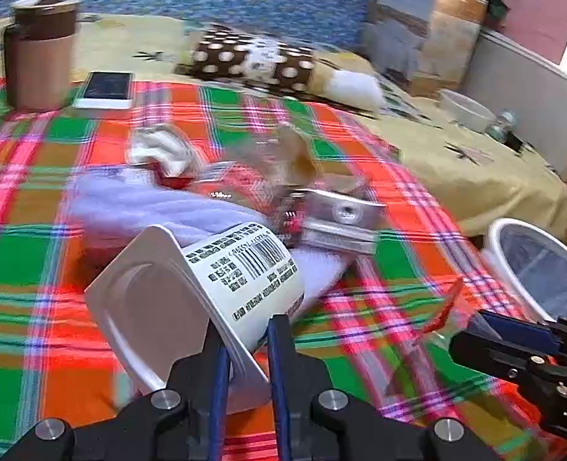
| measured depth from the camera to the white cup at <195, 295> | 109 mm |
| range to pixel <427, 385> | 221 mm |
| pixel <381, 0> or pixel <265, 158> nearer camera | pixel <265, 158> |
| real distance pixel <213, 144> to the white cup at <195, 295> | 304 mm |
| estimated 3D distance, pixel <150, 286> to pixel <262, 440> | 104 mm |
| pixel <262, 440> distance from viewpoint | 168 mm |
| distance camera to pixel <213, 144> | 388 mm |
